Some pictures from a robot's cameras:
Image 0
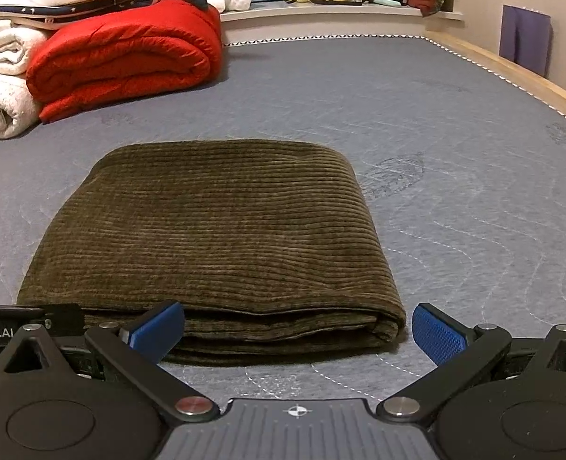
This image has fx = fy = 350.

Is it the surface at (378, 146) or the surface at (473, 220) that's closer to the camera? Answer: The surface at (473, 220) is the nearer one.
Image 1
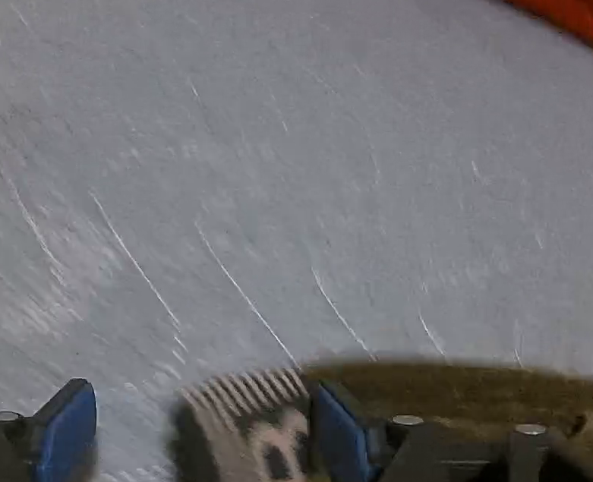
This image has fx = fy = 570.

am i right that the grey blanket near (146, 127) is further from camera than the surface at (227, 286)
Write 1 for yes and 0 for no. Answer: 1
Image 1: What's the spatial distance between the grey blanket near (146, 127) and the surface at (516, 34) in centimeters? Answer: That's roughly 45.1 cm.
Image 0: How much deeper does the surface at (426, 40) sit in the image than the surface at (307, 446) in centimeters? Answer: Roughly 117.6 cm.
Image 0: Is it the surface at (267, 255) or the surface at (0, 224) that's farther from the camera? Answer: That would be the surface at (0, 224).
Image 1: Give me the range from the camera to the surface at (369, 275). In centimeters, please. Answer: That's 27.9 cm.
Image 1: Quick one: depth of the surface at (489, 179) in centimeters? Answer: Its depth is about 36.1 cm.
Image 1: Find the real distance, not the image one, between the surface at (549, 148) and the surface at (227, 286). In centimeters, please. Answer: Around 29.9 cm, point to point.
